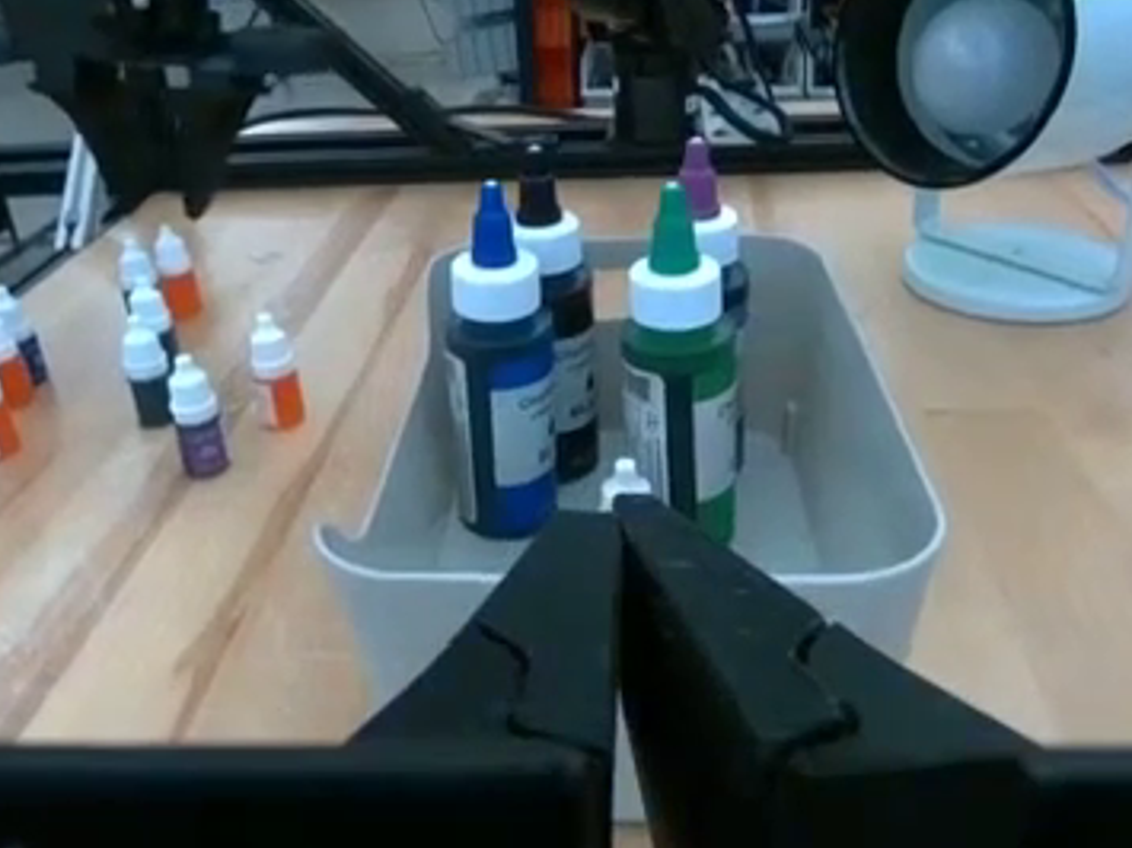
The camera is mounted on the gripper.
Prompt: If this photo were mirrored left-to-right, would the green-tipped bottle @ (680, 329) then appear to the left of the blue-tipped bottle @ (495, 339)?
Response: yes

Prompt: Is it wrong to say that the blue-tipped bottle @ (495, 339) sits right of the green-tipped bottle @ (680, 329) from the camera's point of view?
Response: yes

